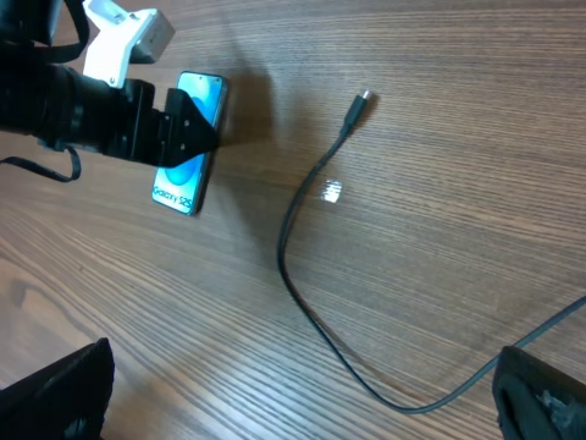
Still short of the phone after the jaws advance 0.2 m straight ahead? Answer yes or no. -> yes
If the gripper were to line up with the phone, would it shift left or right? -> The answer is left.
